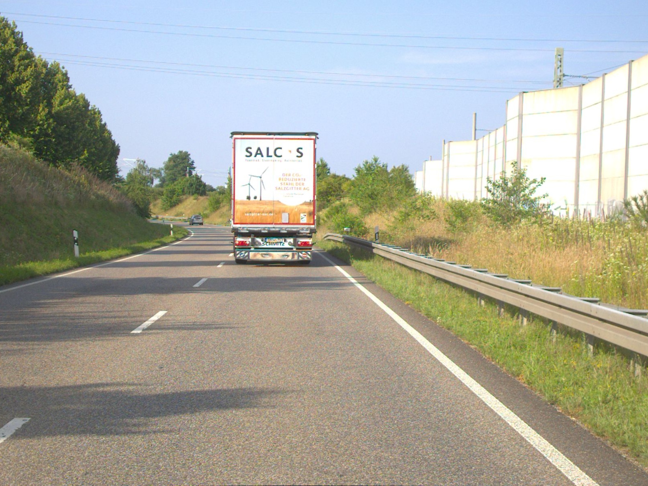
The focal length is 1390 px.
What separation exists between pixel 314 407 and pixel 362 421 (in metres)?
0.78

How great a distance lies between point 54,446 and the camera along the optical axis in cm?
900

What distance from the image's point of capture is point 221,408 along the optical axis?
10.9 meters

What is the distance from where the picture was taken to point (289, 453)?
29.2 ft

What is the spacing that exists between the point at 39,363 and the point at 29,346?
1877 millimetres

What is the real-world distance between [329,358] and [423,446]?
18.0 feet

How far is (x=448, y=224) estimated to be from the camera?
184 feet

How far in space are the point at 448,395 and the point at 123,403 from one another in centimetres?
276

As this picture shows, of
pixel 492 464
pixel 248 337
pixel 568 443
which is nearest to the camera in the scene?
pixel 492 464

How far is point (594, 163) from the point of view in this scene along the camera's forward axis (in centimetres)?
5843

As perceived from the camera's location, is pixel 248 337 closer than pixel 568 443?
No

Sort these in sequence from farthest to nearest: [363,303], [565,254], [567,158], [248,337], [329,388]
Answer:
[567,158] > [565,254] > [363,303] > [248,337] > [329,388]

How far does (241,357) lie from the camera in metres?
14.7

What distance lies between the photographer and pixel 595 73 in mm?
65416

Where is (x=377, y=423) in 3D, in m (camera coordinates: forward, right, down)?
(10.24, 0.40, 1.32)

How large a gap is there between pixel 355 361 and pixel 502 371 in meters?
1.68

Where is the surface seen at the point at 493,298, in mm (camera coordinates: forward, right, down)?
(22771, 2780, 899)

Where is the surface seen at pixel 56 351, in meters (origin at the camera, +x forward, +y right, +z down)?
(15.20, -2.93, 1.18)

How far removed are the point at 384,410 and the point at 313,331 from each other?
7077 millimetres

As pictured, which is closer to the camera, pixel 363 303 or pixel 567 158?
pixel 363 303

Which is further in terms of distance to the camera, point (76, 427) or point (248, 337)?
point (248, 337)

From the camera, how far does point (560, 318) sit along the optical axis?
15152 mm

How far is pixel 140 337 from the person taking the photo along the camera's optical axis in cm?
1690
